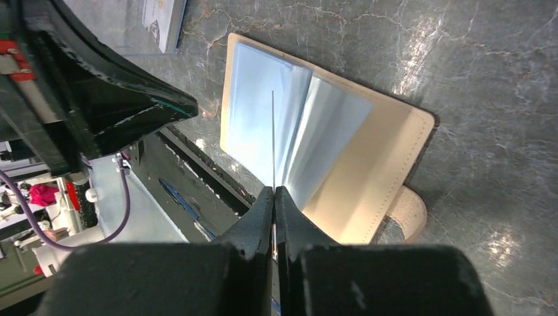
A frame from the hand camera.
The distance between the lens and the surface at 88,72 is 15.7 centimetres.
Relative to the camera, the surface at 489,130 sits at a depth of 12.1 centimetres.
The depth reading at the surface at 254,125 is 22.2 centimetres.
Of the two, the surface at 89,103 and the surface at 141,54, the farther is the surface at 141,54.
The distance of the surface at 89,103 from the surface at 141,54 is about 20.7 centimetres.
